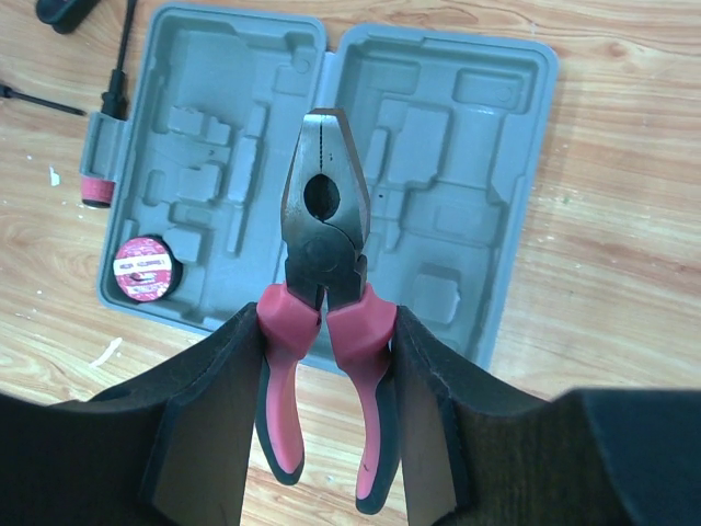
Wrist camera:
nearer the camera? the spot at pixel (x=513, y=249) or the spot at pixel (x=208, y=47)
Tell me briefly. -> The spot at pixel (x=513, y=249) is the nearer one.
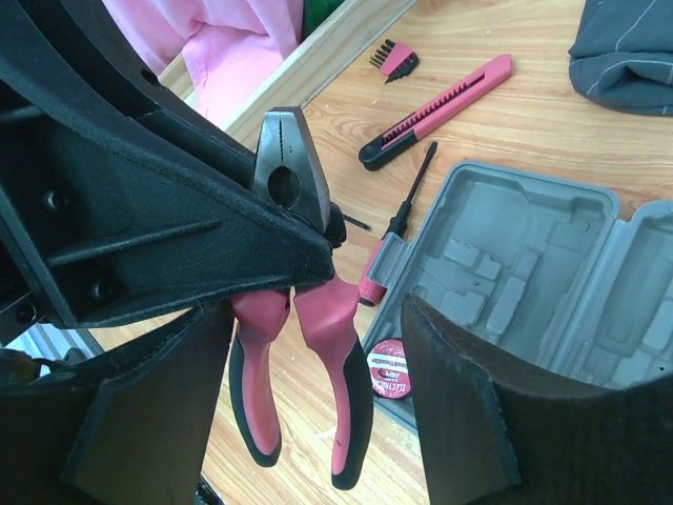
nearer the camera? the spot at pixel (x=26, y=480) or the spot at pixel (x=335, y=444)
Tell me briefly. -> The spot at pixel (x=26, y=480) is the nearer one.
